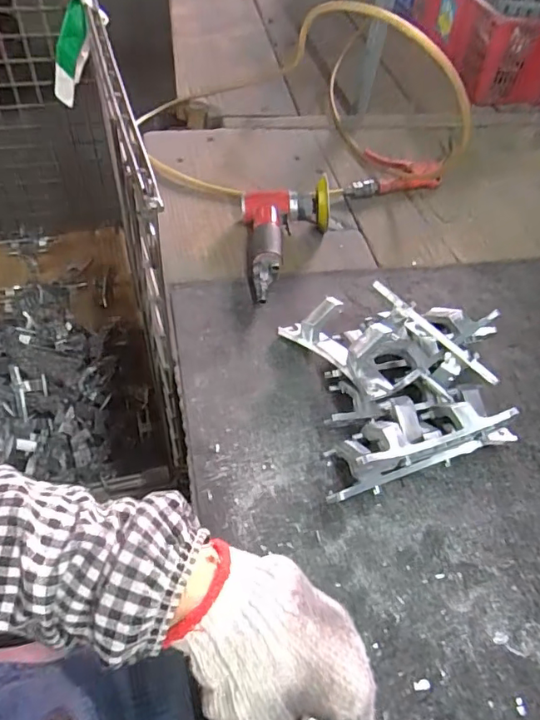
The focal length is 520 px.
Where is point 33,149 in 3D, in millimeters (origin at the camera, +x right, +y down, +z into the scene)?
(-571, -508, 1249)

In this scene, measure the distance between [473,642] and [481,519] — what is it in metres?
0.10

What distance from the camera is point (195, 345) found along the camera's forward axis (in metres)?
0.56

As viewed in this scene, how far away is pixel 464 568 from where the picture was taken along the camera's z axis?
1.411ft

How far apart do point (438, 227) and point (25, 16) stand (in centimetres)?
93.6

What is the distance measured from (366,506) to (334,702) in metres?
0.20

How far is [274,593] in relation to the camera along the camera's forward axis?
28.0 centimetres

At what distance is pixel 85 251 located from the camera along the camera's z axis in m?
1.42

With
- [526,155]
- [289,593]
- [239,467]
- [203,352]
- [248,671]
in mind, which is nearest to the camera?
[248,671]

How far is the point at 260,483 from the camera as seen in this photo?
0.47m

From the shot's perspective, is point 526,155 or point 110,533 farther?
point 526,155

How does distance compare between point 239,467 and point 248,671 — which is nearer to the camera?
point 248,671

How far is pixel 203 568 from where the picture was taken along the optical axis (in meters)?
0.28

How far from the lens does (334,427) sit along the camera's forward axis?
1.641 ft

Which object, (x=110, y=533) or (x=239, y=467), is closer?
(x=110, y=533)

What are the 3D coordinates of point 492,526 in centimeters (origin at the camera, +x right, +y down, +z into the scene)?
(19.3, 14.4, 45.7)

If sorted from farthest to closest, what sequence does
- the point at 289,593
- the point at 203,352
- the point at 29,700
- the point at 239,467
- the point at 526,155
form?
1. the point at 526,155
2. the point at 203,352
3. the point at 239,467
4. the point at 29,700
5. the point at 289,593

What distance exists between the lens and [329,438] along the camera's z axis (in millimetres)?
498

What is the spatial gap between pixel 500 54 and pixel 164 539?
1.00m

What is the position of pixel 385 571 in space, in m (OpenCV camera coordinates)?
(0.093, 0.170, 0.424)

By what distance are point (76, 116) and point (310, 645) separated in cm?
124.9

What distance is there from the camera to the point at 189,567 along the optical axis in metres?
0.27

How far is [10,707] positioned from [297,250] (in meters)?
0.52
